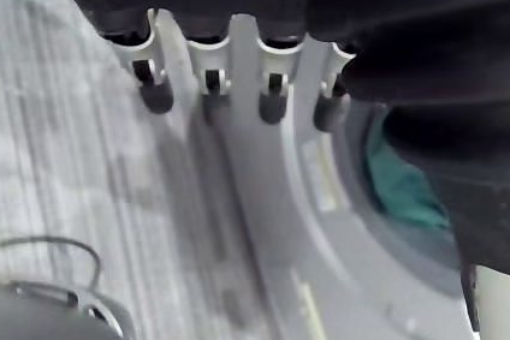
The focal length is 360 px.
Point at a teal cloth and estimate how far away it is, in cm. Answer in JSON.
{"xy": [409, 201], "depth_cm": 37.3}
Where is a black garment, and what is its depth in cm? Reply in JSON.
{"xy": [478, 6], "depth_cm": 4.0}
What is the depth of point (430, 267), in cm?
35.5
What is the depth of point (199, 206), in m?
0.636
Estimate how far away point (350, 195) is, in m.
0.422
